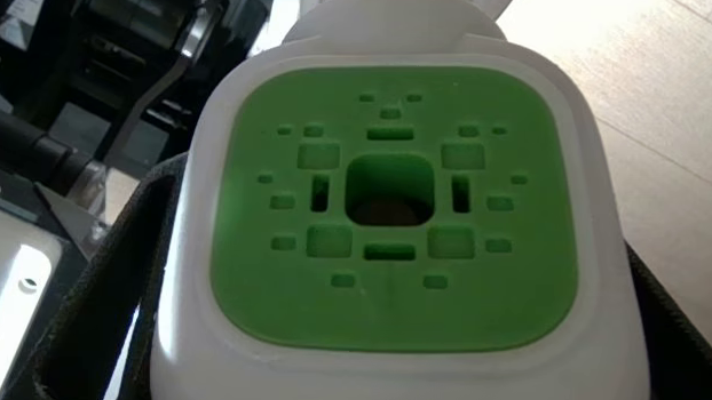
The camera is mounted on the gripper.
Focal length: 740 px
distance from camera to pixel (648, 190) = 1214 mm
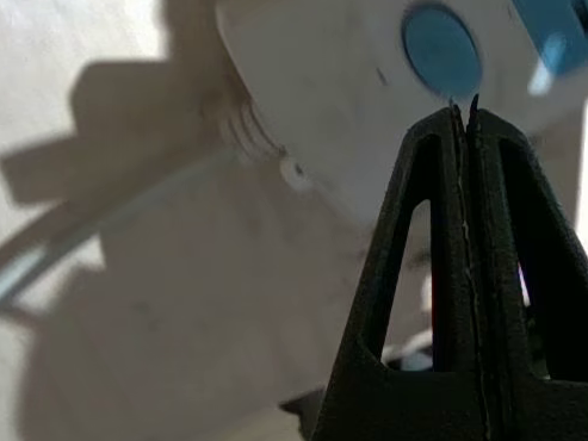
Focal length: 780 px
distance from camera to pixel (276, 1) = 151 mm
